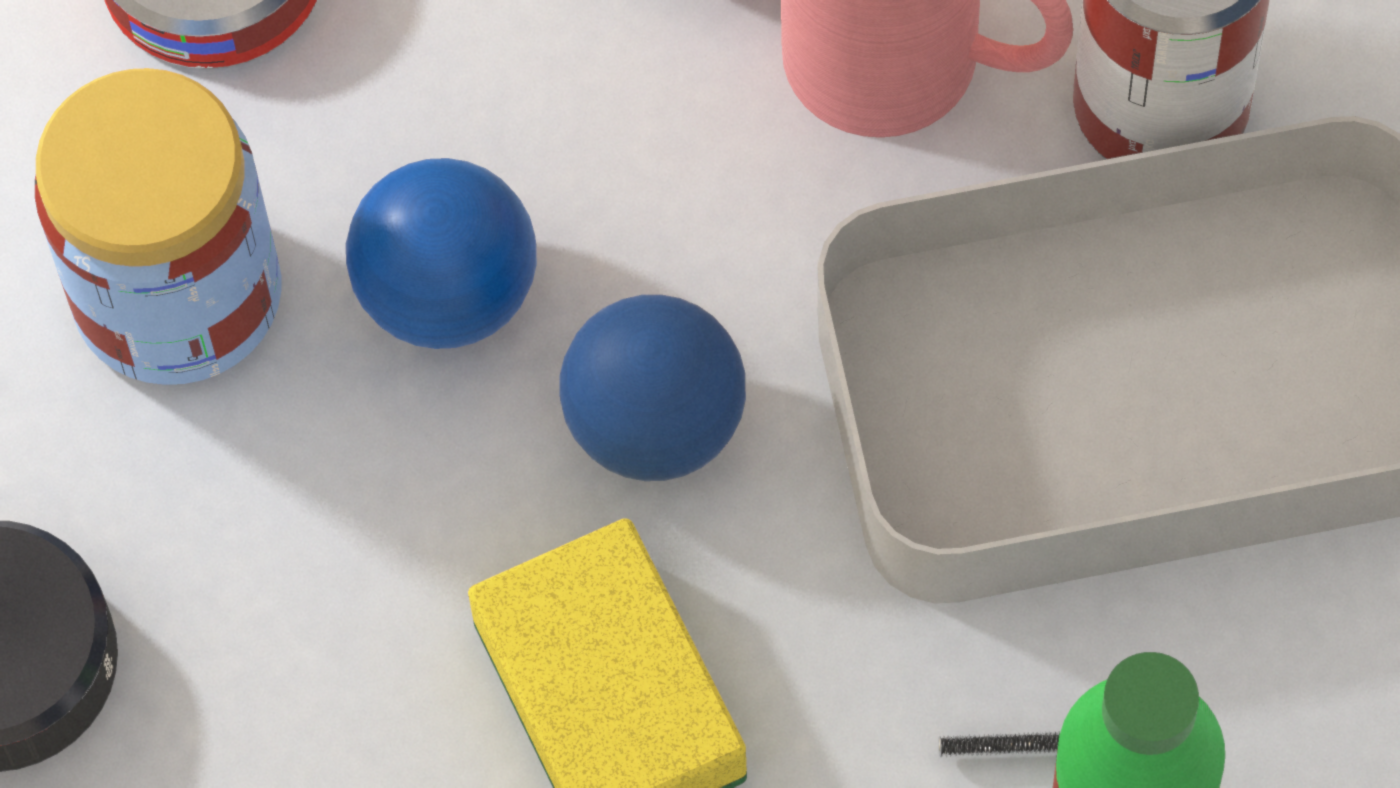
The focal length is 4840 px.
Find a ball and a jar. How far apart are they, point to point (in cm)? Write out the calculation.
Ball: at (441, 253), depth ≈ 171.4 cm
Jar: at (157, 226), depth ≈ 166.8 cm
Offset in the image plane ≈ 9.6 cm
Depth offset = 171.4 - 166.8 = 4.6 cm
Total distance = √(offset in the image plane² + depth offset²) = √(9.6² + 4.6²) = 10.6 cm
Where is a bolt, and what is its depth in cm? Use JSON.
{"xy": [998, 744], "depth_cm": 169.2}
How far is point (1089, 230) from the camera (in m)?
1.78
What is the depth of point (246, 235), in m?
1.70
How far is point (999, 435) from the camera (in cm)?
174.8
